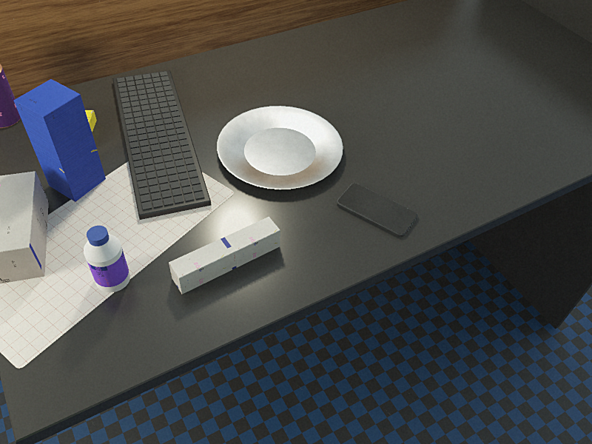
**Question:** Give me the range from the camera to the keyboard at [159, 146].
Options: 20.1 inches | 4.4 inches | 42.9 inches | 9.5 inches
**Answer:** 42.9 inches

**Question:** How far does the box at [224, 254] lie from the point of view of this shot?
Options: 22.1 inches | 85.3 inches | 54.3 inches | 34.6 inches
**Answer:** 34.6 inches

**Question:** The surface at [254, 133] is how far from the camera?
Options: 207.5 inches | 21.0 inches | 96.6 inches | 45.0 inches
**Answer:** 45.0 inches

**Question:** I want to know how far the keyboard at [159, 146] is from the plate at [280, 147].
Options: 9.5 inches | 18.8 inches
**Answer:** 9.5 inches

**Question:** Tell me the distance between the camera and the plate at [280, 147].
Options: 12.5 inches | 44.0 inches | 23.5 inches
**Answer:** 44.0 inches

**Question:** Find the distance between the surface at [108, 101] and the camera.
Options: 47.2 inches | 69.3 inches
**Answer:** 47.2 inches

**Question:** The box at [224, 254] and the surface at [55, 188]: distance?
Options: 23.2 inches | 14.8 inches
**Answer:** 14.8 inches

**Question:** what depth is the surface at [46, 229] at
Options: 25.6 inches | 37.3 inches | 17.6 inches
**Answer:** 37.3 inches

